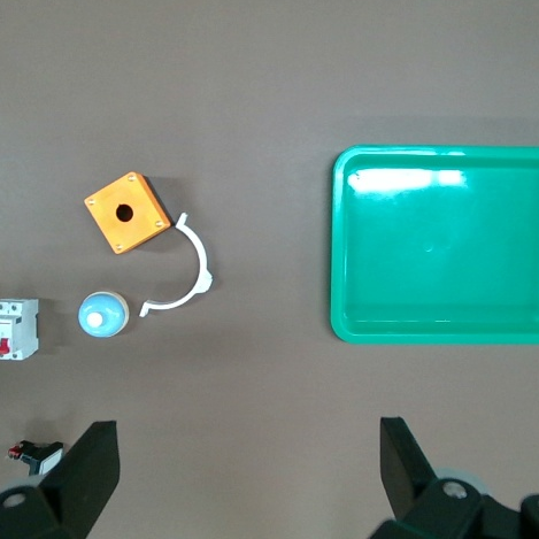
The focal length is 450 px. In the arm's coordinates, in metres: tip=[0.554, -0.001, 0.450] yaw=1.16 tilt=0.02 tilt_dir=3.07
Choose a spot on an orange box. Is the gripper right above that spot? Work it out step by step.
Orange box: pixel (129, 214)
Going straight down, the gripper lands at: (270, 276)
Offset right in the image: about -0.173 m
Offset up in the image: about 0.086 m
Image right, in the arm's axes = (cos(yaw), sin(yaw)) = (cos(1.16), sin(1.16)) = (0.399, 0.917)
Image up, in the arm's axes = (-sin(yaw), cos(yaw)) = (-0.917, 0.399)
Move = offset right * image right + offset up * image up = -0.173 * (0.399, 0.917) + 0.086 * (-0.917, 0.399) = (-0.148, -0.124) m
Goal = tip + move = (0.554, -0.001) + (-0.148, -0.124) = (0.406, -0.125) m
Length of the move = sqrt((-0.148)^2 + (-0.124)^2) = 0.193 m
Lined up (within 0.02 m)? 0.193 >= 0.02, so no
